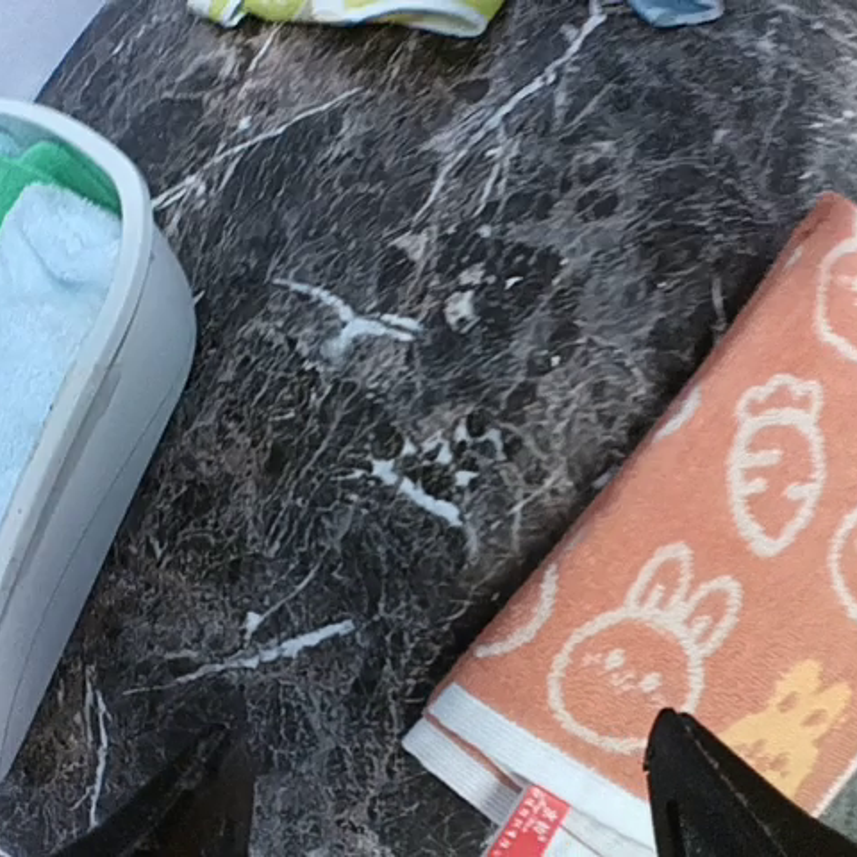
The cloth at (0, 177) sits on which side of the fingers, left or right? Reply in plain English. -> Horizontally, the cloth at (0, 177) is offset from the gripper to the left.
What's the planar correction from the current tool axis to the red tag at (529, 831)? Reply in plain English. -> Along its own axes, the gripper should go toward the red tag at (529, 831) by 1.0 in right and 3.5 in down.
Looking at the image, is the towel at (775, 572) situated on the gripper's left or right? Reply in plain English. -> Relative to the gripper, the towel at (775, 572) is on the right.
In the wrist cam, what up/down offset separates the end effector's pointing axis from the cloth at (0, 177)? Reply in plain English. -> The up/down move of the end effector in its own frame that lines it up with the cloth at (0, 177) is 4.1 in up.
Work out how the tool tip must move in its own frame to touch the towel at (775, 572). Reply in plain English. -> Measured from the fingertips in the end effector's frame, the towel at (775, 572) lies 4.1 in right, 0.9 in down and 3.0 in forward.
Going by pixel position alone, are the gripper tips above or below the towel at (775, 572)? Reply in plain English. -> The gripper tips appear below the towel at (775, 572) in the picture.
